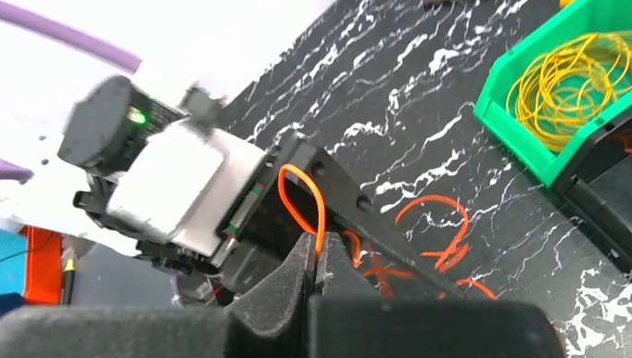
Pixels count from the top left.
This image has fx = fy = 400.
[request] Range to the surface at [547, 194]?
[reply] 39.5 cm
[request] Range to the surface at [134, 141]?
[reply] 20.7 cm
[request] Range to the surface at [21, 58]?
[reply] 60.7 cm
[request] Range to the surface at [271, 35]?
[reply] 74.4 cm
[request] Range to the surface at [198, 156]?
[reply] 15.9 cm
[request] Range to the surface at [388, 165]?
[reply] 51.0 cm
